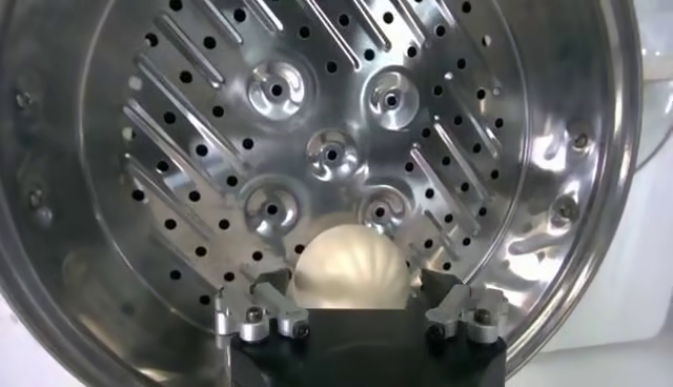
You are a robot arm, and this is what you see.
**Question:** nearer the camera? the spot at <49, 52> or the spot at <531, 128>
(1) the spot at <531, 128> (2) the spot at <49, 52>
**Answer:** (2)

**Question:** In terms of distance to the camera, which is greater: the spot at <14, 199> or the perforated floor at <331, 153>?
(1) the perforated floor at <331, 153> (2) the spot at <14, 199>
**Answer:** (1)

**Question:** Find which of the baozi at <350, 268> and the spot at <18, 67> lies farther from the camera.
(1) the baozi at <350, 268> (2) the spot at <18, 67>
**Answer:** (1)

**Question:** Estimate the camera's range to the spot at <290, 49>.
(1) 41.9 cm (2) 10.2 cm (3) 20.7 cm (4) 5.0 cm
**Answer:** (3)

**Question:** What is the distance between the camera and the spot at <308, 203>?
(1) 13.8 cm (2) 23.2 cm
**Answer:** (2)

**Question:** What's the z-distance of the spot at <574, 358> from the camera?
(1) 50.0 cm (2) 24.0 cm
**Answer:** (1)

